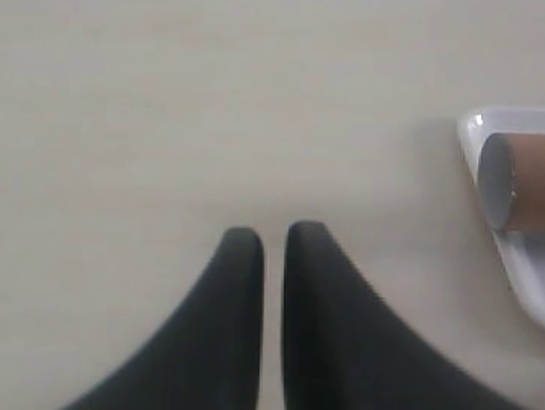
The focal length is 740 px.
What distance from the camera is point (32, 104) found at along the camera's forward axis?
20.13 inches

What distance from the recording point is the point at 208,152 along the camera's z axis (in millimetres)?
470

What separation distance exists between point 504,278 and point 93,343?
204mm

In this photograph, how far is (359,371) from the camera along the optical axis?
7.6cm

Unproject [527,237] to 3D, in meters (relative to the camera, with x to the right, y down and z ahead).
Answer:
(0.138, 0.017, 0.411)

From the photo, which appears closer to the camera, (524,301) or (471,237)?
(524,301)

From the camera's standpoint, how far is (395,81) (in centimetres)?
54.1

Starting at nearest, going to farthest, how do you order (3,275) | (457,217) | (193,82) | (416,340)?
(416,340)
(3,275)
(457,217)
(193,82)

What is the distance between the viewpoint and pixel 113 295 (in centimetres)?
37.5

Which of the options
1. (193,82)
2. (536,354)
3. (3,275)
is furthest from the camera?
(193,82)

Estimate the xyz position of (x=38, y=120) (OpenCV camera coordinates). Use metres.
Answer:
(-0.155, -0.056, 0.495)

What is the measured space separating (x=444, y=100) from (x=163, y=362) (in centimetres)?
47.1

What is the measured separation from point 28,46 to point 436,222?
0.350 metres

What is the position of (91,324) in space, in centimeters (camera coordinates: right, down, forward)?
(-8.5, 5.5, 36.1)

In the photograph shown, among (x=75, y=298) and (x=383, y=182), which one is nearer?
(x=75, y=298)

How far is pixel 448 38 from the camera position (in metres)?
0.597

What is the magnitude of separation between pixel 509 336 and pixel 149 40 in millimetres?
365

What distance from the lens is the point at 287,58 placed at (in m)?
0.566

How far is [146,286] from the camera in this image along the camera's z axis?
380mm

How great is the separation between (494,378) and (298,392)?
0.259 meters

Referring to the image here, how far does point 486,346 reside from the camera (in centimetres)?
35.4

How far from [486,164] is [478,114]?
82 millimetres

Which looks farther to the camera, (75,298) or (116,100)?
(116,100)
